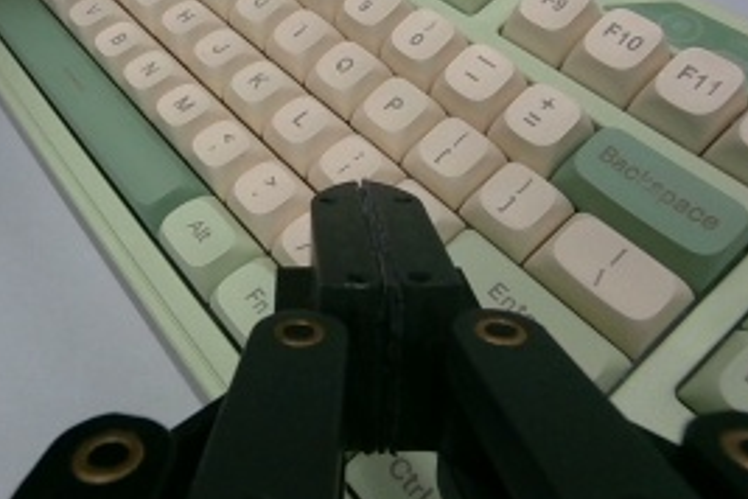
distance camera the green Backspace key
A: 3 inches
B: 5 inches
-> B
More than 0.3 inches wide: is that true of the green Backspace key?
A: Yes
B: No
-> A
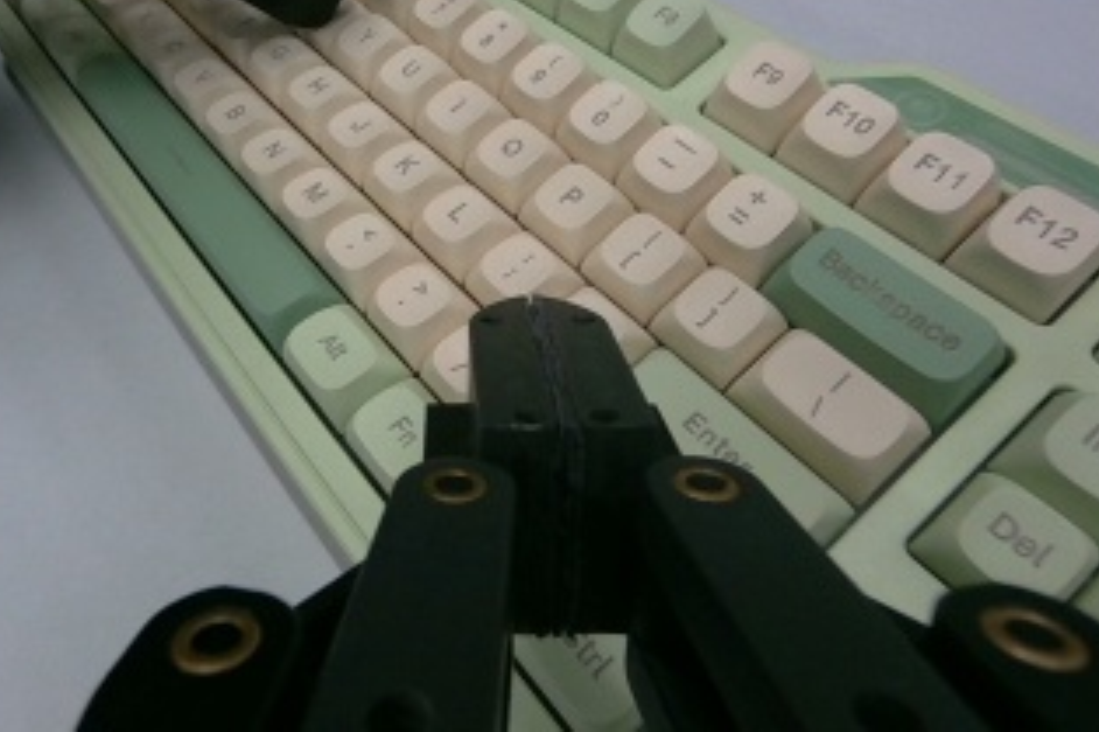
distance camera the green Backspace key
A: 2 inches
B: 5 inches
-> B
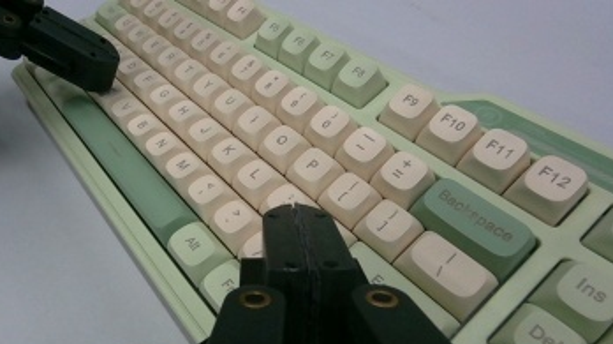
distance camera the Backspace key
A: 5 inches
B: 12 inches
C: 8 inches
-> A
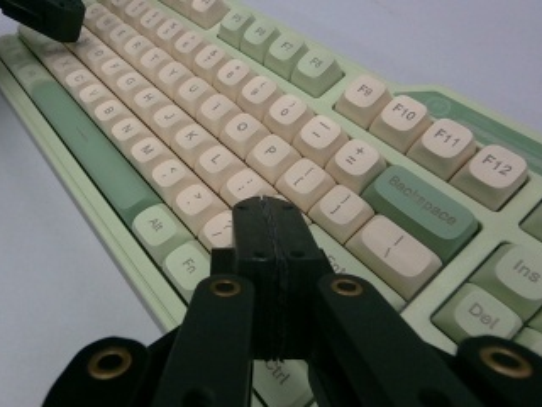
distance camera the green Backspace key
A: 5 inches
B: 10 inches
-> A
